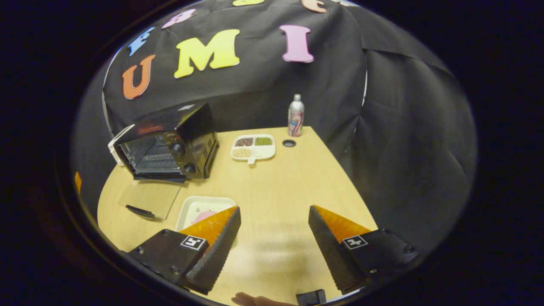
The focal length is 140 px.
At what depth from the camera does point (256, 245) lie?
8.73 inches

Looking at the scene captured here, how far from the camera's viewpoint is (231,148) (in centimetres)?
49.0

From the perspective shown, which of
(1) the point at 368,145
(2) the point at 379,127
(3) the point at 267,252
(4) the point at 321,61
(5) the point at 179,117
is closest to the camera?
(3) the point at 267,252

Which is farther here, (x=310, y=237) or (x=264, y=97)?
(x=264, y=97)

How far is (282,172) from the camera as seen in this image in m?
0.400

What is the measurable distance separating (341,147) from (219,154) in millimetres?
807

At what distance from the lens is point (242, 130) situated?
0.650 meters

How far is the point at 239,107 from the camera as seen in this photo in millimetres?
616

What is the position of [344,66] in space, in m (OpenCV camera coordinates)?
(0.378, -0.529, 0.485)

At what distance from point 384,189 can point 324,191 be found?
0.572 m

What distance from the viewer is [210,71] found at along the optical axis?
0.465m

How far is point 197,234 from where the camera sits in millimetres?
78

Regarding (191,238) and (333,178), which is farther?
(333,178)

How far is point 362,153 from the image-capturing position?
2.417 ft

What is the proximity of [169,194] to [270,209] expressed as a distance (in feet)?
1.050

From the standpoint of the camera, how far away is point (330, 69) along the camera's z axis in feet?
1.672

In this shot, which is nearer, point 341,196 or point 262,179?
point 341,196

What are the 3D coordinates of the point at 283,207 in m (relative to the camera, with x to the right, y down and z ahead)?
(0.025, 0.141, 0.303)

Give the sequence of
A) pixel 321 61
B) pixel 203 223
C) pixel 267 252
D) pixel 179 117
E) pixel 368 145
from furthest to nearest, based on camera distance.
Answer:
1. pixel 368 145
2. pixel 321 61
3. pixel 179 117
4. pixel 267 252
5. pixel 203 223

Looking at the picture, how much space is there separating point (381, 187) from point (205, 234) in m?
0.876

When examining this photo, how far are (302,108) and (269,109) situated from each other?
0.217 metres

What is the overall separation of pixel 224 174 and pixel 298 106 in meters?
0.384

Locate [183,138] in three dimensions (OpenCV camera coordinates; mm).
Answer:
(-208, -46, 267)
